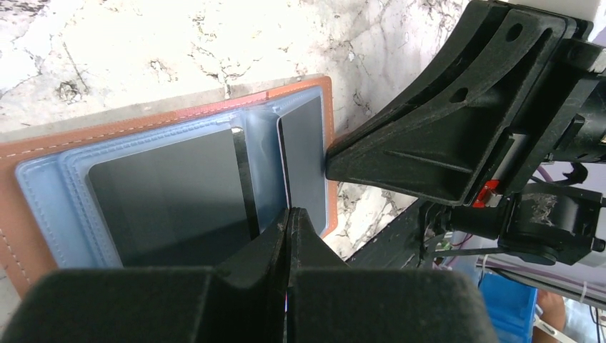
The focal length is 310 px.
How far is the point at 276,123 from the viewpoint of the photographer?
0.510 ft

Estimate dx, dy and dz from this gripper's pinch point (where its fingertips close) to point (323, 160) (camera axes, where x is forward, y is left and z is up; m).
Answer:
(0.040, -0.018, 0.028)

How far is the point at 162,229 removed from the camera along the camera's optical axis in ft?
0.397

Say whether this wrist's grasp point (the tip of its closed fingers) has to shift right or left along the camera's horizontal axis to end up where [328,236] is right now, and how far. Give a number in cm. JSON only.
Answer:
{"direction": "right", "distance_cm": 2.3}

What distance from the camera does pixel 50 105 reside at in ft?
0.300

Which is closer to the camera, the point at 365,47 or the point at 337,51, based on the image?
the point at 337,51

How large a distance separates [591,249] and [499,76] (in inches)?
11.03

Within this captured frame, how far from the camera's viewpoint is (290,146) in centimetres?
16.5

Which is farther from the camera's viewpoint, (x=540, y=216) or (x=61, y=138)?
(x=540, y=216)

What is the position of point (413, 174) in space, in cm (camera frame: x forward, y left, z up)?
(17.9, -6.2, 0.1)

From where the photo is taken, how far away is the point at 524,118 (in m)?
0.149

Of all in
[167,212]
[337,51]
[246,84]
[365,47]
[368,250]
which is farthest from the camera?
[368,250]

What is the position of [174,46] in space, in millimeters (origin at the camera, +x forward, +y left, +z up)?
(115, 49, 48)

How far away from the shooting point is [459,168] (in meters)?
0.165

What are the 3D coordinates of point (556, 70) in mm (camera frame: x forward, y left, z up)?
(136, -111, 47)

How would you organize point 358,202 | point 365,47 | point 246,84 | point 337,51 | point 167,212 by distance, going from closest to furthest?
point 167,212 → point 246,84 → point 337,51 → point 365,47 → point 358,202

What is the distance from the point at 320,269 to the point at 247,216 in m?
0.123

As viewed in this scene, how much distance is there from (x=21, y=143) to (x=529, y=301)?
88.2 centimetres

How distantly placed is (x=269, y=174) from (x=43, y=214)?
0.090 m

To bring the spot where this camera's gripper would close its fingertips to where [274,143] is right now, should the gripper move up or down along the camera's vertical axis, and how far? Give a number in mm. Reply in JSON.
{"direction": "up", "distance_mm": 35}

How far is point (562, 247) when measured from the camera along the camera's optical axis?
31.7cm

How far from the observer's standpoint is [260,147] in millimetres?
152

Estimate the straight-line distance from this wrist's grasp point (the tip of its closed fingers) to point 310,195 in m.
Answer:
0.040

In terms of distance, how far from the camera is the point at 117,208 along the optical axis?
108mm

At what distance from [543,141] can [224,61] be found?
154 mm

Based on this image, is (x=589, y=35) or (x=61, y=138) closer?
(x=61, y=138)

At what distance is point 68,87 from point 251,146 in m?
0.072
